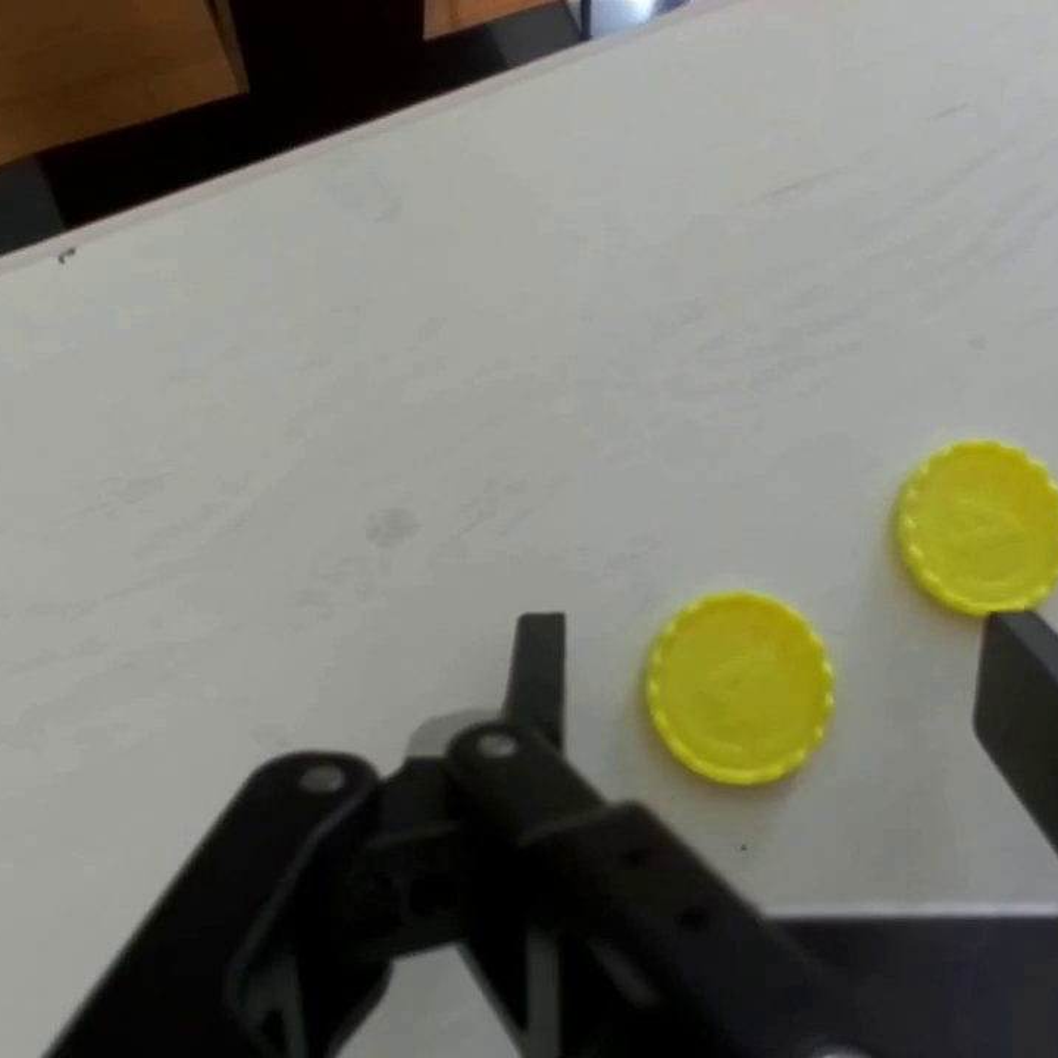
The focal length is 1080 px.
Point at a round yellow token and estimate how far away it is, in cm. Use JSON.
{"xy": [985, 526], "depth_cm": 19.5}
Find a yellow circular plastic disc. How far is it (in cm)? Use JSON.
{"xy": [736, 688], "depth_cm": 18.4}
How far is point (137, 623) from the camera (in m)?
0.173
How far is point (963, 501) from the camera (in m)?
0.195
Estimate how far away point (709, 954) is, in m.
0.082
